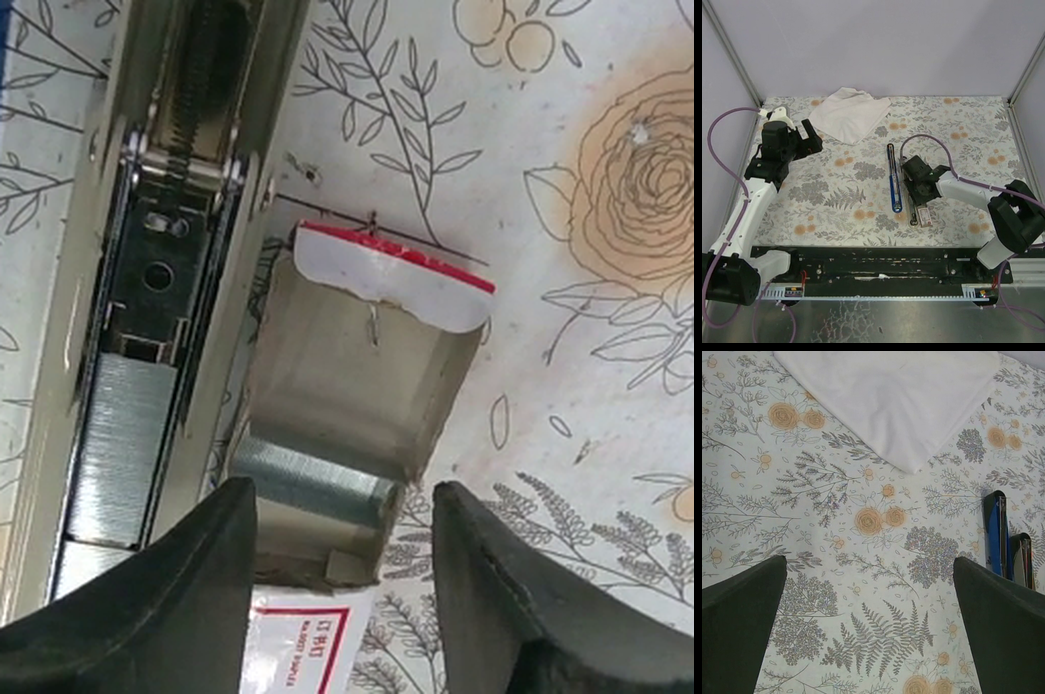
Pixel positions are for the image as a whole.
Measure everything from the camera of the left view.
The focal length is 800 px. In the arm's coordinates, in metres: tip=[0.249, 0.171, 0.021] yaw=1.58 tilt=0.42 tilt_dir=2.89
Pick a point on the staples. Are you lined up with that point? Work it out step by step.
Staples: at (315, 481)
Going straight down, the gripper lands at: (335, 463)
Error right in the picture ≈ -0.004 m
Error up in the picture ≈ -0.004 m
Picture right, in the arm's axes = (cos(yaw), sin(yaw)) = (cos(1.58), sin(1.58)) = (-0.009, 1.000)
Picture up, in the arm's axes = (-sin(yaw), cos(yaw)) = (-1.000, -0.009)
Move = error right × picture right + error up × picture up = -0.004 × (-0.009, 1.000) + (-0.004) × (-1.000, -0.009) = (0.004, -0.004) m
Goal = tip + move = (0.249, 0.171) + (0.004, -0.004) = (0.253, 0.167) m
Length of the move = √(0.004² + (-0.004)²) = 0.006 m
Lined up (within 0.02 m)? 0.006 < 0.02, so yes
